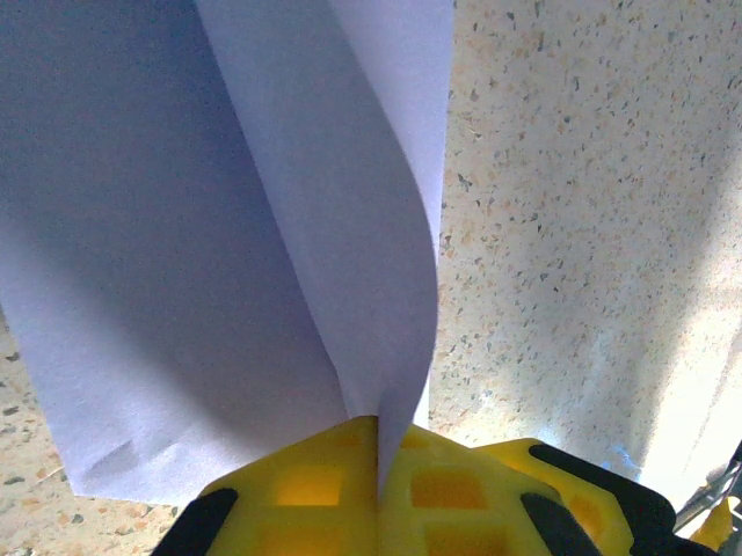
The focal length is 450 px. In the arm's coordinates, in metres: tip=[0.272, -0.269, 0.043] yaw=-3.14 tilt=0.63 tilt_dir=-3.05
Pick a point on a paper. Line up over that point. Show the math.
Paper: at (197, 330)
Spot straight below the gripper: (304, 368)
Offset right in the picture ≈ -0.024 m
Offset up in the picture ≈ 0.019 m
Picture right, in the arm's axes = (cos(yaw), sin(yaw)) = (cos(-3.14), sin(-3.14)) = (-1.000, -0.002)
Picture up, in the arm's axes = (-sin(yaw), cos(yaw)) = (0.002, -1.000)
Move = offset right * picture right + offset up * picture up = -0.024 * (-1.000, -0.002) + 0.019 * (0.002, -1.000) = (0.024, -0.019) m
Target = tip + move = (0.272, -0.269) + (0.024, -0.019) = (0.296, -0.288) m
Distance to move = sqrt(0.024^2 + (-0.019)^2) = 0.031 m
Lined up before moving (within 0.02 m)? 0.031 >= 0.02, so no
